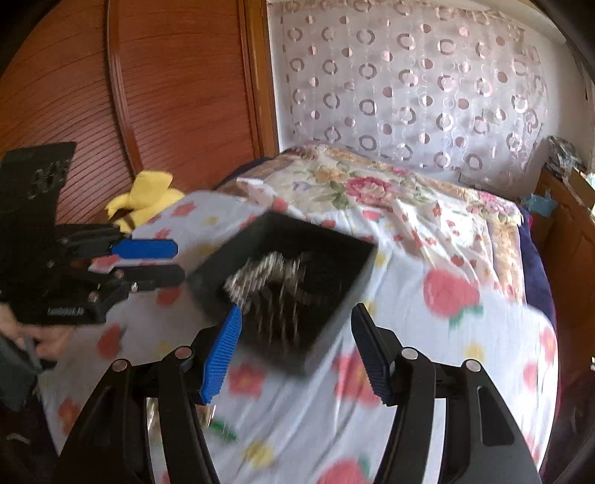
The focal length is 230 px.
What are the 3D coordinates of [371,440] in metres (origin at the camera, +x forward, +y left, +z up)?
(0.120, -0.056, -0.141)

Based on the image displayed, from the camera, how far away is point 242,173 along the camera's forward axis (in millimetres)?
1092

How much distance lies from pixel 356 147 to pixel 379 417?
2.032 metres

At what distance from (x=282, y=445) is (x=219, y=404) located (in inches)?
2.42

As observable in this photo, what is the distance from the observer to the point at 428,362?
64 mm

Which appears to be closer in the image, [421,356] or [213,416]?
[421,356]

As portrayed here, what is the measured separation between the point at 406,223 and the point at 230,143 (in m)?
0.900

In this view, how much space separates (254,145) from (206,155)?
0.352 meters

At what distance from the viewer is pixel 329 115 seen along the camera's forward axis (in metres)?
1.746

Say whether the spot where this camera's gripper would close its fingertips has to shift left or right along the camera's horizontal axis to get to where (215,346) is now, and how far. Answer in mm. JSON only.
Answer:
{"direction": "left", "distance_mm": 33}

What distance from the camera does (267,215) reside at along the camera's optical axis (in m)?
0.249

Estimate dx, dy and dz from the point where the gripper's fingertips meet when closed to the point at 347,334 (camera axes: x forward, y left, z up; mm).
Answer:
(64, -45, -39)

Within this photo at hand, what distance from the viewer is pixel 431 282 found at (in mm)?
225

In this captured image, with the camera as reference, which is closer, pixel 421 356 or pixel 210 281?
pixel 421 356

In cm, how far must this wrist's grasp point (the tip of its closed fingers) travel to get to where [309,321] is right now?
7.1

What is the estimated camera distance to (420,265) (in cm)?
24.6

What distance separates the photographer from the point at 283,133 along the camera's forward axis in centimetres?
207.6

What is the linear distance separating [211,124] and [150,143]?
0.324m

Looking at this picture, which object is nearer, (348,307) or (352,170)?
(348,307)

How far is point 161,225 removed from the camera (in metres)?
0.355

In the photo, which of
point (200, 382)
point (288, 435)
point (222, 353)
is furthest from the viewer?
point (288, 435)

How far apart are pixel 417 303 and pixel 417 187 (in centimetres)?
93.1

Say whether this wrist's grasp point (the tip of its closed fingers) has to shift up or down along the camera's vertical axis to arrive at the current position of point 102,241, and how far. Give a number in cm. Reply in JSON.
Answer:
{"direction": "up", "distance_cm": 4.5}

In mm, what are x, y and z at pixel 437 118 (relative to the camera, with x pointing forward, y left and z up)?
(1279, -1073, 1005)

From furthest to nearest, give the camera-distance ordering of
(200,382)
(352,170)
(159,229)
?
(352,170) > (159,229) > (200,382)

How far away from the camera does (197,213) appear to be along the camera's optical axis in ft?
1.216

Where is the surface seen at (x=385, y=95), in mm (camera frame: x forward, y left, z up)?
(1390, -693, 1209)
